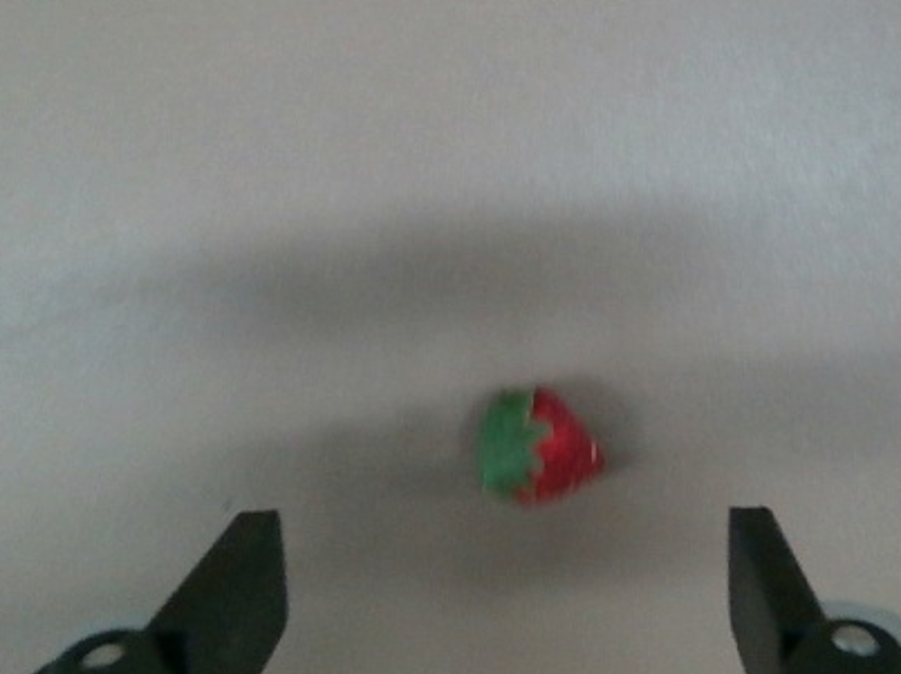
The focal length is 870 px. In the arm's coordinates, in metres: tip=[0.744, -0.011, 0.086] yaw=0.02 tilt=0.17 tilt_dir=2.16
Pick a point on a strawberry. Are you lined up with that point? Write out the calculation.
Strawberry: pixel (539, 448)
Going straight down, the gripper lands at: (550, 435)
Error right in the picture ≈ -0.003 m
Error up in the picture ≈ -0.004 m
Picture right, in the arm's axes = (cos(yaw), sin(yaw)) = (cos(0.02), sin(0.02)) = (1.000, 0.020)
Picture up, in the arm's axes = (-sin(yaw), cos(yaw)) = (-0.020, 1.000)
Move = error right × picture right + error up × picture up = -0.003 × (1.000, 0.020) + (-0.004) × (-0.020, 1.000) = (-0.003, -0.004) m
New position = tip + move = (0.744, -0.011) + (-0.003, -0.004) = (0.741, -0.015) m
Distance to move = √((-0.003)² + (-0.004)²) = 0.005 m
Lined up (within 0.02 m)? 0.005 < 0.02, so yes
